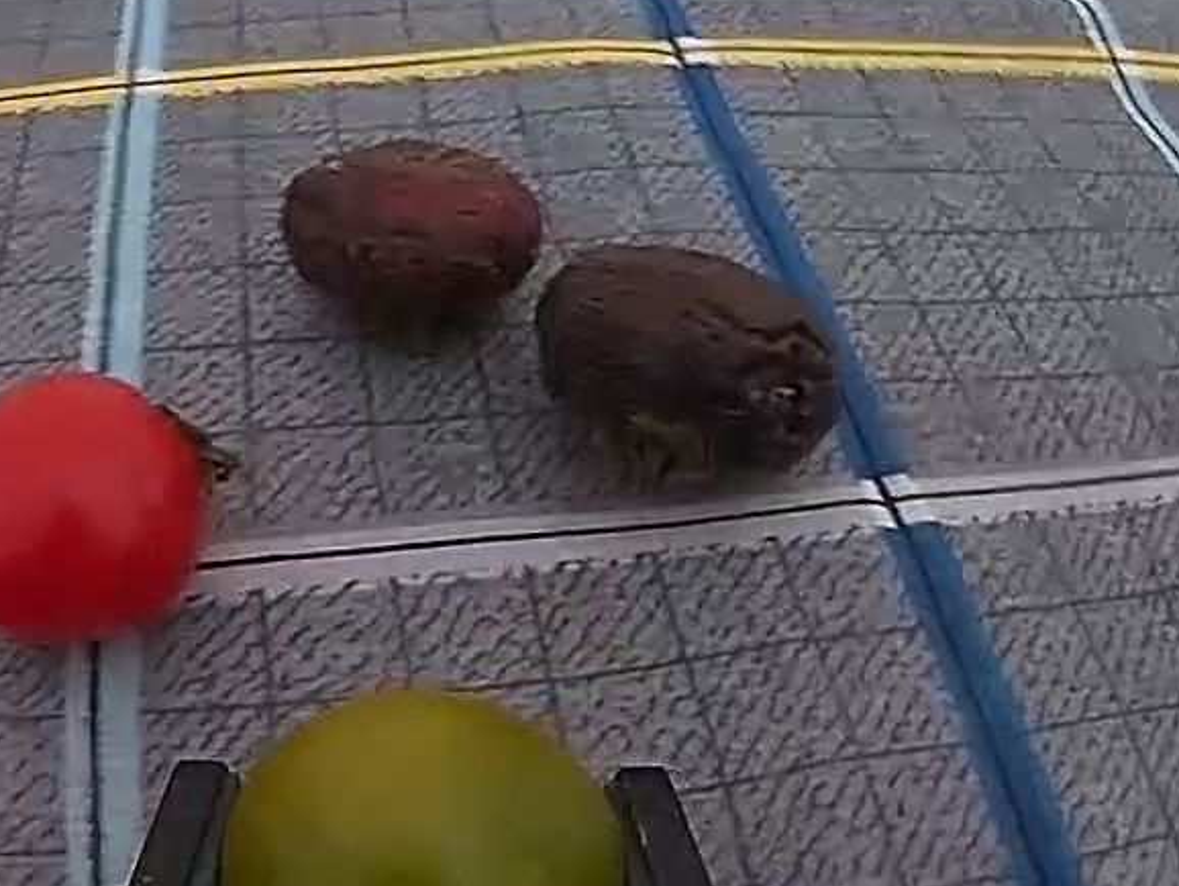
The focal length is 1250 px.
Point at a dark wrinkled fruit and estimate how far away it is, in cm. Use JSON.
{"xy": [696, 366], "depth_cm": 13.8}
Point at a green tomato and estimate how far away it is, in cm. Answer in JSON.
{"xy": [425, 862], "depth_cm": 9.3}
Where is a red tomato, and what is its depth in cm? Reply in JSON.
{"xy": [74, 484], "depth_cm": 13.0}
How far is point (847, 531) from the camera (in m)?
0.156
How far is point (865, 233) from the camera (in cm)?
19.6
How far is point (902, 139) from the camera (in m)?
0.215
